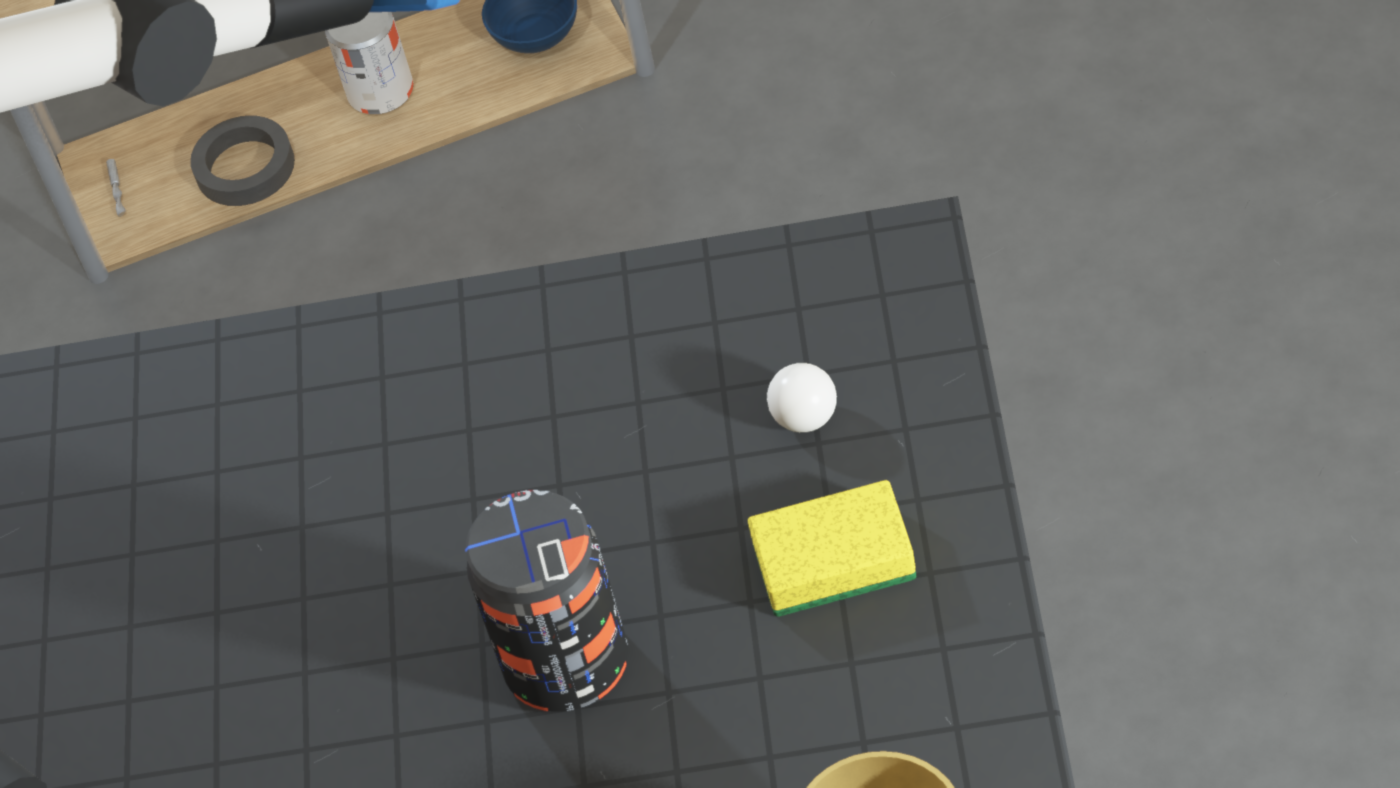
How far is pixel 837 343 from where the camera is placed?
191.2 cm

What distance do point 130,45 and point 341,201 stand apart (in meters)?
1.88

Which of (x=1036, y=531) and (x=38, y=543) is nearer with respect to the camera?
(x=38, y=543)

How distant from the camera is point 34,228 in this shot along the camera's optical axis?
130.44 inches

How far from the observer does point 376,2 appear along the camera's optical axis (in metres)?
1.53

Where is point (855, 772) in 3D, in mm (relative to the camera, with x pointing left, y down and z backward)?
(-83, 201, -1632)

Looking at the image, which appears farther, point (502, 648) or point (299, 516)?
point (299, 516)

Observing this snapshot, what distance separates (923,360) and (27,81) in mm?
698

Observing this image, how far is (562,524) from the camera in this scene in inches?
66.94

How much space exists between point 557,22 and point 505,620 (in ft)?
5.76

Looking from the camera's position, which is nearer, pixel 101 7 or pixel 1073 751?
pixel 101 7

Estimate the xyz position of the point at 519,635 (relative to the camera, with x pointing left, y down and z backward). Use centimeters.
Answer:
(10.0, 13.4, -170.9)

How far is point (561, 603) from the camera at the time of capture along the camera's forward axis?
5.548 ft

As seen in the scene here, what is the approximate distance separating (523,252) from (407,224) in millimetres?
137

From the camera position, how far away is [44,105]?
3.31 metres

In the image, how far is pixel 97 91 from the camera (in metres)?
3.43

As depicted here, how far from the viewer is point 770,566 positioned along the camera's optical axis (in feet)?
5.85
